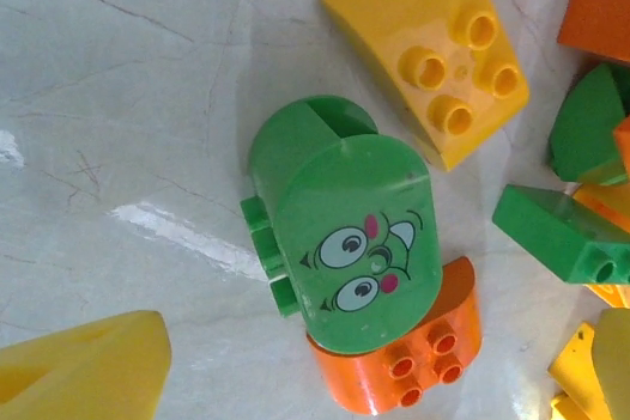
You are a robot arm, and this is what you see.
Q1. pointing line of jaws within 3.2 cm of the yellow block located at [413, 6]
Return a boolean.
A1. false

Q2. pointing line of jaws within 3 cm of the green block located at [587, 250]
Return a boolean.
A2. false

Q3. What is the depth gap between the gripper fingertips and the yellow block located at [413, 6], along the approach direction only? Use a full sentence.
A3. The yellow block located at [413, 6] lies ahead of the gripper tips, along the gripper axis, by 4.5 cm.

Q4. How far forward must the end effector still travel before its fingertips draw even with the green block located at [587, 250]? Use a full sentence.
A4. Ignoring sideways offset, the green block located at [587, 250] is ahead of the fingertips along the gripper's axis by 4.4 cm.

